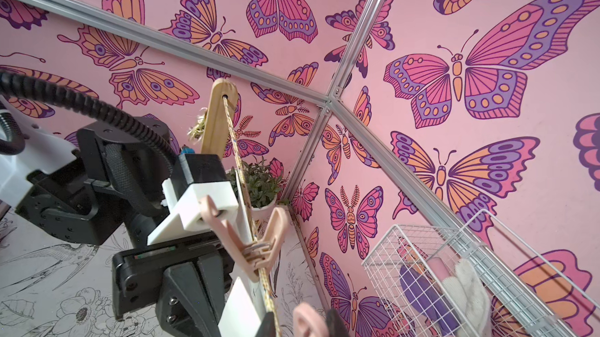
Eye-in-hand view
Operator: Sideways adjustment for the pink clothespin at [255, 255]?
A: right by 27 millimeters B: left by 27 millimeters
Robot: B
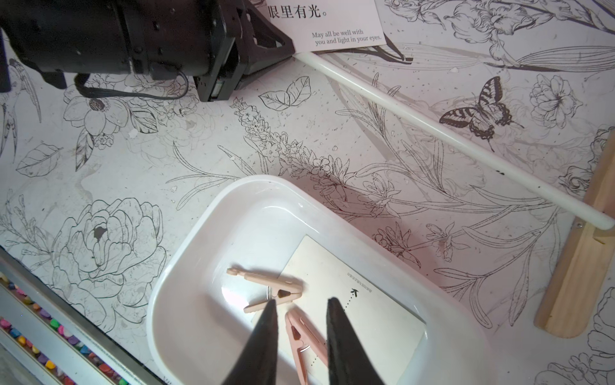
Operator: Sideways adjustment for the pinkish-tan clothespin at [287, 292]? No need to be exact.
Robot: left by 17 millimeters
